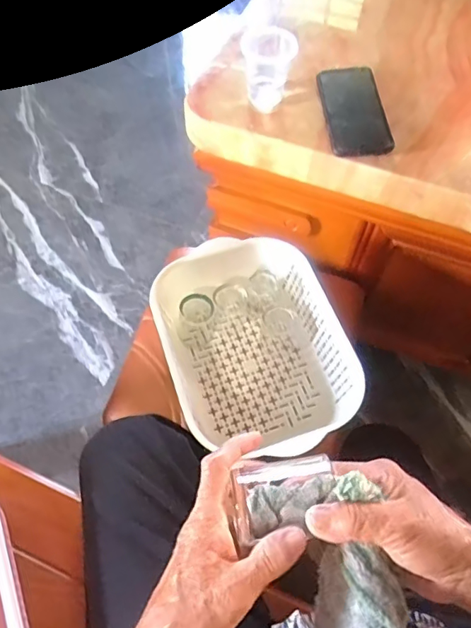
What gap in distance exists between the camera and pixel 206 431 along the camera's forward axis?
667mm

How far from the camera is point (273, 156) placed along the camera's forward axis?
65.6 cm

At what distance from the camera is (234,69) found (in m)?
0.69

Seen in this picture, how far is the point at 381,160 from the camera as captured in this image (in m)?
0.61

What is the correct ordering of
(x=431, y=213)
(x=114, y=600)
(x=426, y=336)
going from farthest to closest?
(x=426, y=336) → (x=431, y=213) → (x=114, y=600)

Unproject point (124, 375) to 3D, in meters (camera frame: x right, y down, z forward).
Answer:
(-0.159, 0.088, 0.719)

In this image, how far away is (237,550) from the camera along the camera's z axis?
1.018 feet

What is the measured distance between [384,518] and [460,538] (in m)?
0.05

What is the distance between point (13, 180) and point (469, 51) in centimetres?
112.1

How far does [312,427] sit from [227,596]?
40.7cm

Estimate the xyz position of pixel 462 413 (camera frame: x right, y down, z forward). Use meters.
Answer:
(0.465, 0.204, 1.033)

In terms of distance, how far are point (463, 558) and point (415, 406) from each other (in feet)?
2.49

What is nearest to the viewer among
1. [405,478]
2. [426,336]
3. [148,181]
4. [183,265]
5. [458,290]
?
[405,478]

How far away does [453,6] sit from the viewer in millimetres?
801

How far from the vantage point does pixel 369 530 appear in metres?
0.30

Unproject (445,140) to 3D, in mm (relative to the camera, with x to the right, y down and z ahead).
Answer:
(264, -219, 635)

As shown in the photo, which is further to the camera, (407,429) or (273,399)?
(407,429)

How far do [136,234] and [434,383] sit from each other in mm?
785

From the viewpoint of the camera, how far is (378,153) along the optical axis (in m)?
0.61

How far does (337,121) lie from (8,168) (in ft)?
3.49

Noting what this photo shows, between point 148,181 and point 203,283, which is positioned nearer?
point 203,283

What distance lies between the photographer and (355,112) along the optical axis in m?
0.63

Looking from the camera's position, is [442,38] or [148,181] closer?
[442,38]
